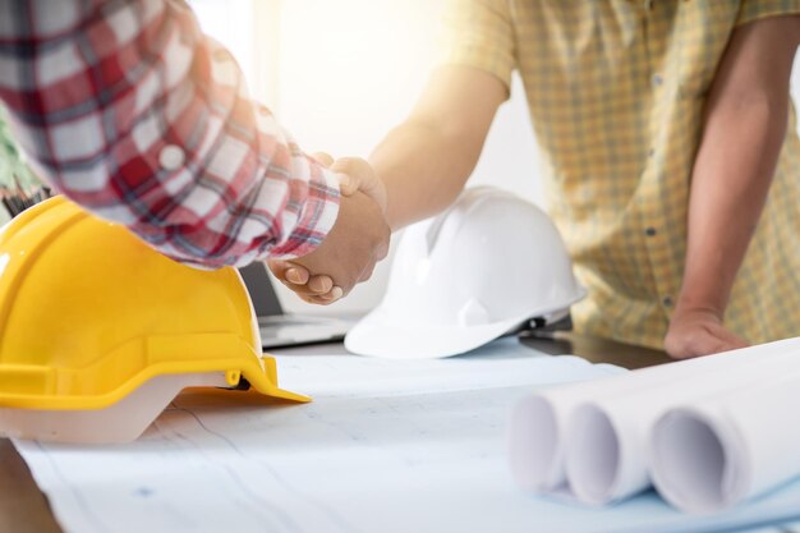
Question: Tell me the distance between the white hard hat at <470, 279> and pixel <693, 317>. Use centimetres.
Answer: 24.6 centimetres

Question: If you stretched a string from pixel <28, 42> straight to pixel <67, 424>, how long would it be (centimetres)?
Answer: 33.4 centimetres

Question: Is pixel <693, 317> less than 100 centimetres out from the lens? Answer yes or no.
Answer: No

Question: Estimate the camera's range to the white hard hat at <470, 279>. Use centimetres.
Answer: 152.7 centimetres

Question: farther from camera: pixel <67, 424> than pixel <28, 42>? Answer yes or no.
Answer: Yes

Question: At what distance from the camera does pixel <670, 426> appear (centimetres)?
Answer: 95.3 centimetres

